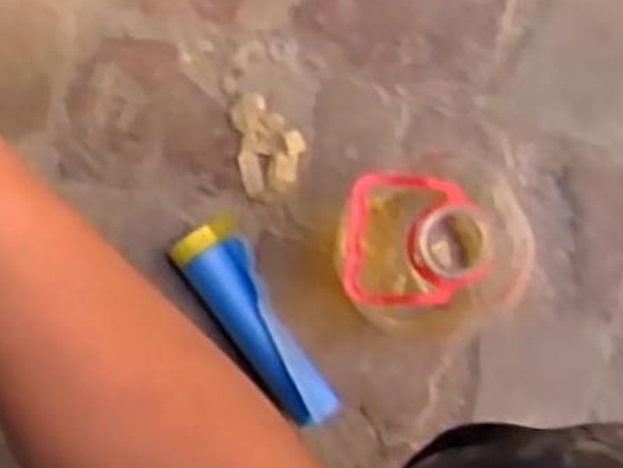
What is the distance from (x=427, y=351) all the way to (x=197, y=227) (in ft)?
0.640

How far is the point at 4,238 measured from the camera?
0.404 m

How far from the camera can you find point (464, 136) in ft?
2.529

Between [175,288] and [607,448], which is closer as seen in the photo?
[607,448]

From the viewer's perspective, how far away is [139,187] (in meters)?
0.793

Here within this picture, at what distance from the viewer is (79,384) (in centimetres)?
39.3

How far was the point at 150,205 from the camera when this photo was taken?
31.44 inches

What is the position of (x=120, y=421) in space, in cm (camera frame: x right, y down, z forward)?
(-7.0, 6.9, 38.8)

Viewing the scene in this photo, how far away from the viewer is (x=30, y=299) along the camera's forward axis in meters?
0.400

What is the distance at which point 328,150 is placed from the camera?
0.790 meters

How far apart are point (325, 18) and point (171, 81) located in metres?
0.122

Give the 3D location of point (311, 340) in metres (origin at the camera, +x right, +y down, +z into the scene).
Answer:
(0.000, 0.080, 0.799)

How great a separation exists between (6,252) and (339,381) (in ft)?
1.418

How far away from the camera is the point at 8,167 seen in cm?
41.6

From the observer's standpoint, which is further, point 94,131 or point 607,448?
point 94,131

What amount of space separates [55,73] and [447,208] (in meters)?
0.416

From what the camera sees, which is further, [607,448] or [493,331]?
[493,331]

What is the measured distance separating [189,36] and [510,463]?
475 mm

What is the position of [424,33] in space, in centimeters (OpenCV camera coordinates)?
(8.0, -14.2, 78.8)

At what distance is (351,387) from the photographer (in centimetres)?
80.1

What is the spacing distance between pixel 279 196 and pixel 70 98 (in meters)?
0.171
